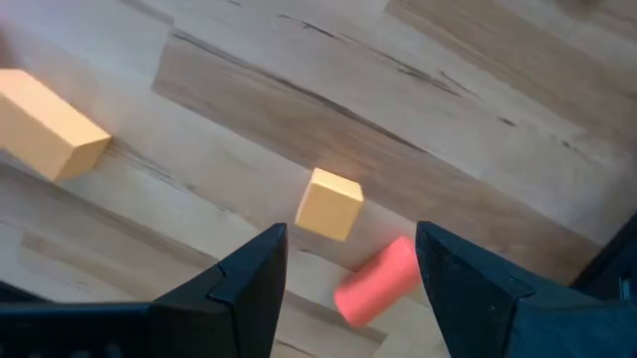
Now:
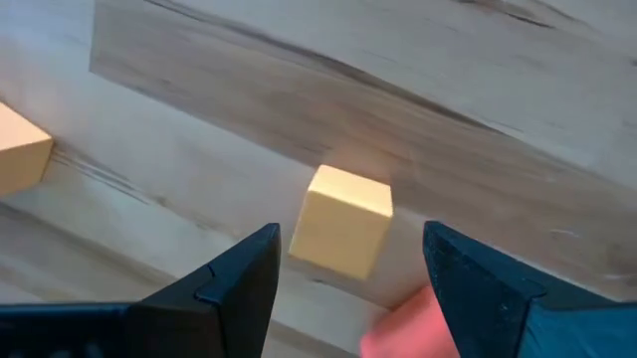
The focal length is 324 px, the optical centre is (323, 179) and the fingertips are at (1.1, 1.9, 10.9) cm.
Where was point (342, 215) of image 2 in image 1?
[332, 198]
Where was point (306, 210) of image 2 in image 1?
[308, 195]
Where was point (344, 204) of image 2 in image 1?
[335, 192]
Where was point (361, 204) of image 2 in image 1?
[345, 192]
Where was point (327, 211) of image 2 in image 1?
[323, 197]
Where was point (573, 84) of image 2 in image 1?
[471, 129]
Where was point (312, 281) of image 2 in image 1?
[299, 251]
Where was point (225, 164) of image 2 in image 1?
[246, 163]
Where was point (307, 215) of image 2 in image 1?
[309, 198]
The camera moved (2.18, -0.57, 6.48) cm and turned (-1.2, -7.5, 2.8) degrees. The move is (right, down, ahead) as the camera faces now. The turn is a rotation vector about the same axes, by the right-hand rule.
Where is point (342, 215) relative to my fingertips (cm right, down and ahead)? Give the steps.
Same point in image 1: (332, 198)
Lens distortion: small
With the camera's turn undone = (332, 198) rotated by (1.2, 7.5, -2.8) degrees = (376, 190)
Shift in x = 376 - 342 = 34 px
Pixels from centre = 376 - 323 = 53 px
Depth = (focal length · move right - pixels from centre · move ahead) / shift = (324 · 2.18 - 53 · 6.48) / 34 = (706.32 - 343.44) / 34 = 362.88 / 34 = 10.7 cm
Right of the camera = (x - centre x) · depth / focal length = (342 - 323) · 10.7 / 324 = 0.6 cm
Down from the camera = (y - centre y) · depth / focal length = (215 - 179) · 10.7 / 324 = 1.2 cm
Offset = (right, down, depth) - fingertips = (0.6, 1.2, 10.7) - (1.1, 1.9, 10.9) = (-0.5, -0.7, -0.2) cm
If I closed now, would that point be between the fingertips? yes
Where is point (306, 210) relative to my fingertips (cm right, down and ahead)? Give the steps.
Same point in image 1: (308, 195)
Lens distortion: small
With the camera's turn undone = (308, 195) rotated by (1.2, 7.5, -2.8) degrees = (351, 188)
Shift in x = 351 - 306 = 45 px
Pixels from centre = 351 - 323 = 28 px
Depth = (focal length · move right - pixels from centre · move ahead) / shift = (324 · 2.18 - 28 · 6.48) / 45 = (706.32 - 181.44) / 45 = 524.88 / 45 = 11.7 cm
Right of the camera = (x - centre x) · depth / focal length = (306 - 323) · 11.7 / 324 = -0.6 cm
Down from the camera = (y - centre y) · depth / focal length = (210 - 179) · 11.7 / 324 = 1.1 cm
Offset = (right, down, depth) - fingertips = (-0.6, 1.1, 11.7) - (1.1, 1.9, 10.9) = (-1.7, -0.8, 0.8) cm
If I closed now, would that point be between the fingertips? maybe
